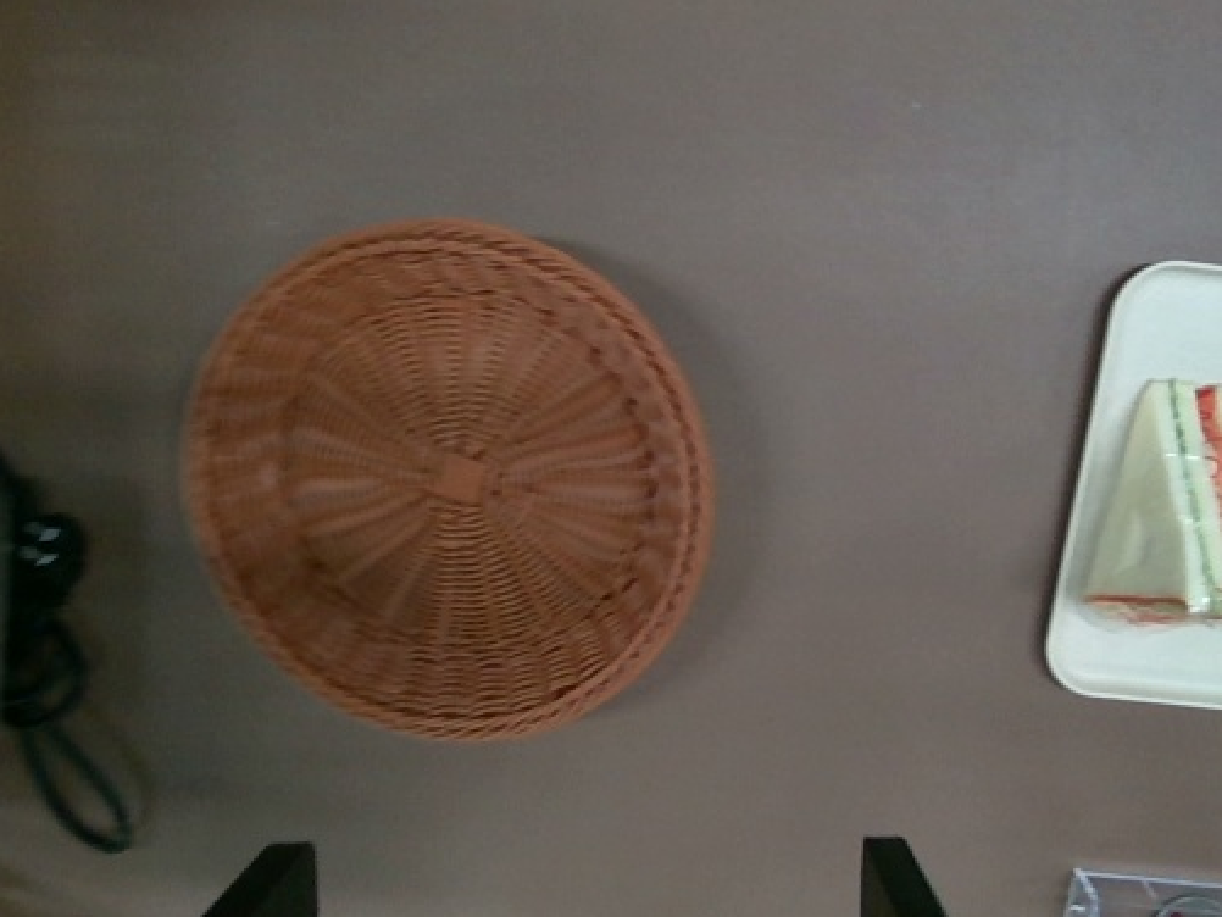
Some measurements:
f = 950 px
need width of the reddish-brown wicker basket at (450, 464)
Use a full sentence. The estimated width of the reddish-brown wicker basket at (450, 464) is 0.288 meters.
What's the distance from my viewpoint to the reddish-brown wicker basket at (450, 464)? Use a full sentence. The reddish-brown wicker basket at (450, 464) is at a depth of 0.560 meters.
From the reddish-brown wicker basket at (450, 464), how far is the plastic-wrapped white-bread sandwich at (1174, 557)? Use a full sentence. The reddish-brown wicker basket at (450, 464) and the plastic-wrapped white-bread sandwich at (1174, 557) sit about 0.409 meters from each other.
